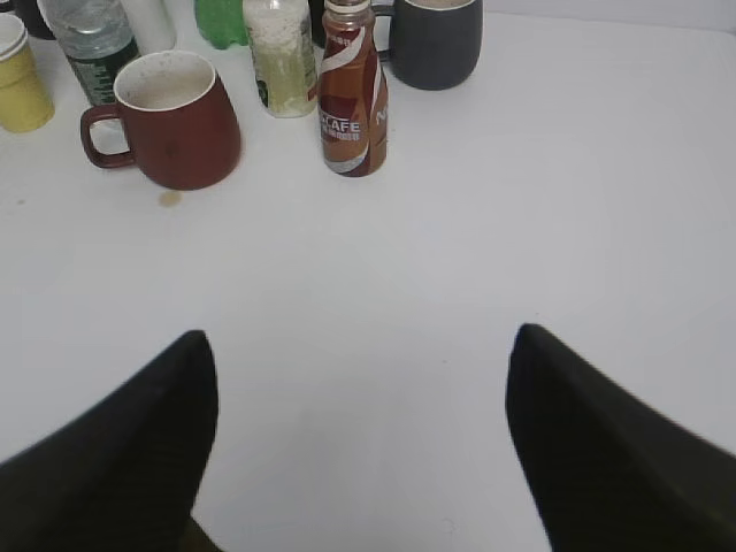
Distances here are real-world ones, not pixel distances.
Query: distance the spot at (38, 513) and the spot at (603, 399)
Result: 7.7 centimeters
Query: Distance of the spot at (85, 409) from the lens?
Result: 36.2 centimeters
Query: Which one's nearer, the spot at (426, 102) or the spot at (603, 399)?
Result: the spot at (603, 399)
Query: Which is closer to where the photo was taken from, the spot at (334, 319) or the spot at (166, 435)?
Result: the spot at (166, 435)
